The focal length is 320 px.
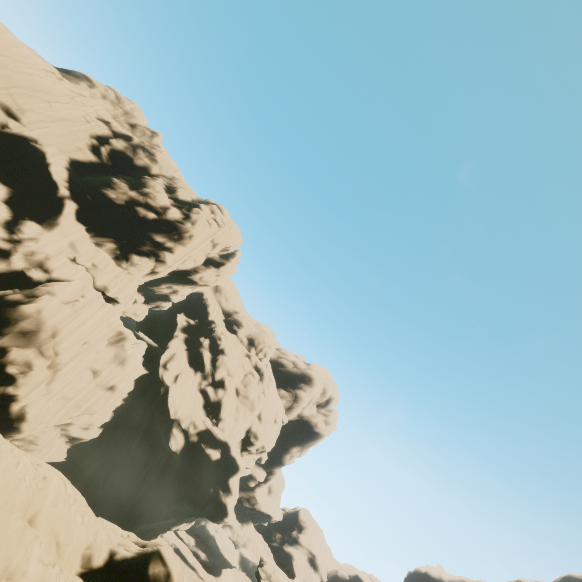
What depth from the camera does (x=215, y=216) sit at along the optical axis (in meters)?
43.8

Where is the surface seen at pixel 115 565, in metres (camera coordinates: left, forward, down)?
(4.89, 9.10, 7.63)

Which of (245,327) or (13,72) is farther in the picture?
(245,327)

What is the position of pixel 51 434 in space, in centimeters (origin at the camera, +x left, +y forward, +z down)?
(2376, 3198, 1419)

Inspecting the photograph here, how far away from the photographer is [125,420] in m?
39.3

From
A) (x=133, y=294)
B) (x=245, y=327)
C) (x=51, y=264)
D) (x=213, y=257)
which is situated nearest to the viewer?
(x=51, y=264)

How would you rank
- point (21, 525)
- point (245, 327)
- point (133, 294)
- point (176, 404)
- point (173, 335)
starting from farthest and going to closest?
point (245, 327), point (173, 335), point (176, 404), point (133, 294), point (21, 525)

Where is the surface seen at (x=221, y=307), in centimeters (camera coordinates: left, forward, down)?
(1502, 6897, 349)

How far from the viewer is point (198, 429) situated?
42.0 m

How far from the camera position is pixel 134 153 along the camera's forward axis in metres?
42.9

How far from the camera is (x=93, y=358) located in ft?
109

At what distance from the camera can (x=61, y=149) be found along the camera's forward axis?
36.1 meters

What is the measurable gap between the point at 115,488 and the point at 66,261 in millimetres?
26193

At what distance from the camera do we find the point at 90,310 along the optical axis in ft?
99.1

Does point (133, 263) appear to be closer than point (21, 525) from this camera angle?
No

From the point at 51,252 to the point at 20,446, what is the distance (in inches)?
722

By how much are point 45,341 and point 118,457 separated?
16686 mm

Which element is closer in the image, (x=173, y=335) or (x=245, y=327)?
(x=173, y=335)

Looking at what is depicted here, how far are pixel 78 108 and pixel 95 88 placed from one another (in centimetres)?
773

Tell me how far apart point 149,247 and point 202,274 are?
31.1ft

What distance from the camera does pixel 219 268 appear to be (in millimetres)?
47973

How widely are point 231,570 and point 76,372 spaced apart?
223ft

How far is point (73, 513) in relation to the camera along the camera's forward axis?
9207mm
